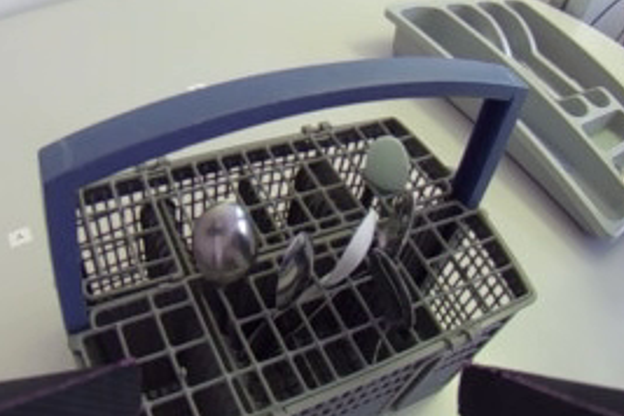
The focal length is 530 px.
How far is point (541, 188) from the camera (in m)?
0.50
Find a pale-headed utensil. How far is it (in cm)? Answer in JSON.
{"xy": [384, 167], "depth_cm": 28.0}
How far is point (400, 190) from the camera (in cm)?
28.4
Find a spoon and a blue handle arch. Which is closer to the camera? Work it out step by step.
Spoon: at (223, 237), depth ≈ 21.7 cm
Blue handle arch: at (276, 96), depth ≈ 17.0 cm
Comparison: 17.0 < 21.7
Closer to the camera: blue handle arch
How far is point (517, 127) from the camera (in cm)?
48.3
